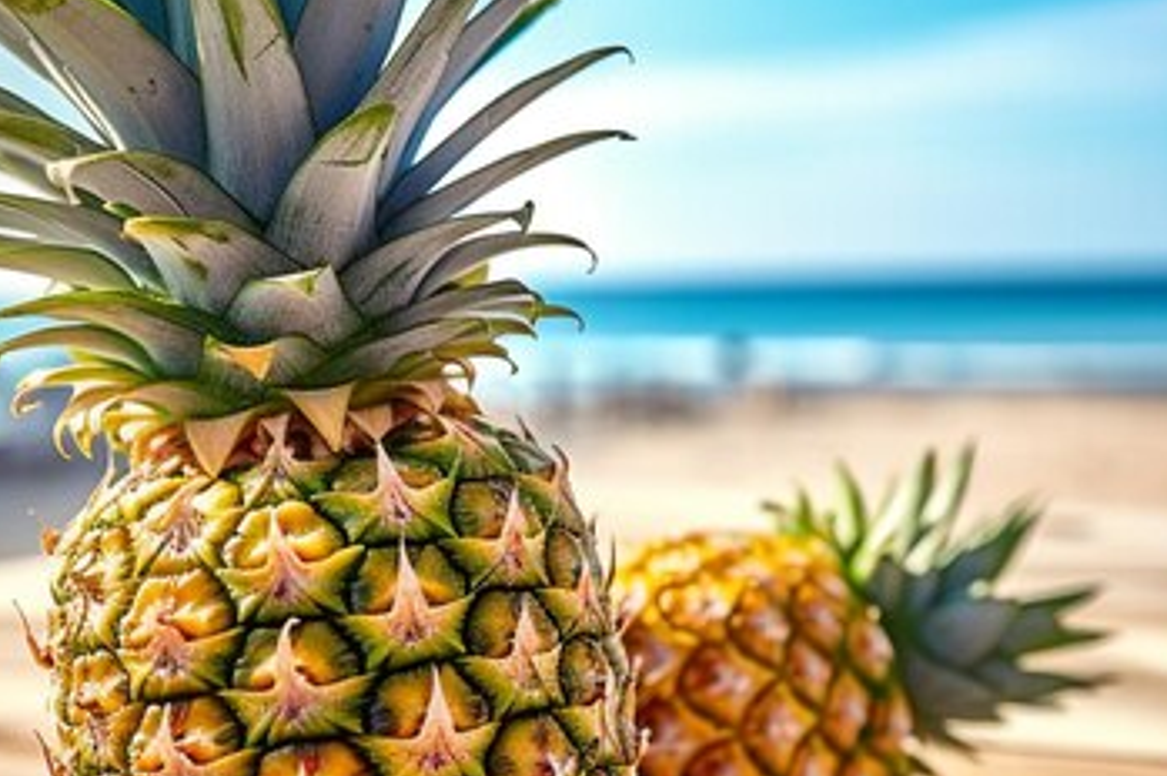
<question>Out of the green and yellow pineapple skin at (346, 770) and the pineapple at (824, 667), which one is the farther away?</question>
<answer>the pineapple</answer>
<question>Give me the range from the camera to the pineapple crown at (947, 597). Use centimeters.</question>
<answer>72.3 centimetres</answer>
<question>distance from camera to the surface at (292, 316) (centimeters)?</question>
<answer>51.5 centimetres</answer>
